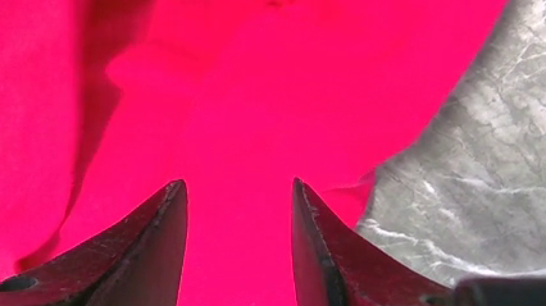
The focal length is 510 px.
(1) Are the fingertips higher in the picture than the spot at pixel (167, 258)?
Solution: yes
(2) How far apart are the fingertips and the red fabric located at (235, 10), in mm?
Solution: 98
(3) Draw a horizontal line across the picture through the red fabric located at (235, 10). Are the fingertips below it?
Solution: yes
